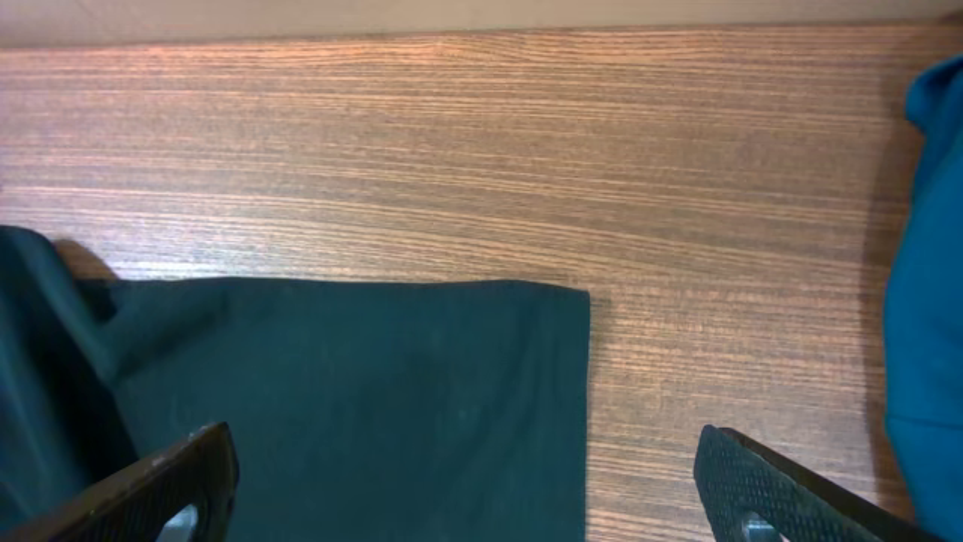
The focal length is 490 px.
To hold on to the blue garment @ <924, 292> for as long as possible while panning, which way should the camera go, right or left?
Right
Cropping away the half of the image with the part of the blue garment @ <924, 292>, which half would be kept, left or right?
Left
